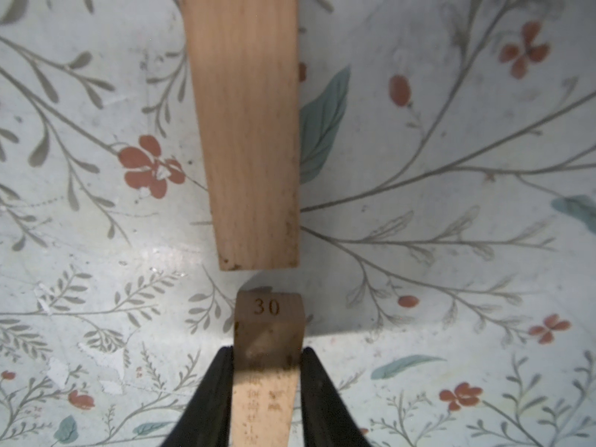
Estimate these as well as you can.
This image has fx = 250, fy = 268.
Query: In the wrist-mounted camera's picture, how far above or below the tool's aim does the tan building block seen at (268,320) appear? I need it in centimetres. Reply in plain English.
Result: A correction of 2.3 cm up.
